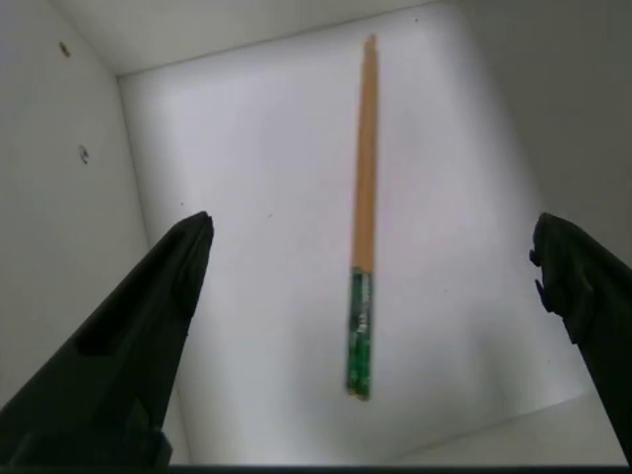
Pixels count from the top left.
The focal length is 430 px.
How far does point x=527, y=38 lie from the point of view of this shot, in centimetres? Approx. 29.1 centimetres
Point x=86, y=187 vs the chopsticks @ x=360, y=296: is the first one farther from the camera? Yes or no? No
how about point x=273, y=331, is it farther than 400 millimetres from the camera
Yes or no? No
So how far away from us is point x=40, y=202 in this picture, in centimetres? Approx. 18.1 centimetres
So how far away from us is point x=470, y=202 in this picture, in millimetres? Approx. 270 millimetres
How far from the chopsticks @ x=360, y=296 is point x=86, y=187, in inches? Approx. 6.3 inches
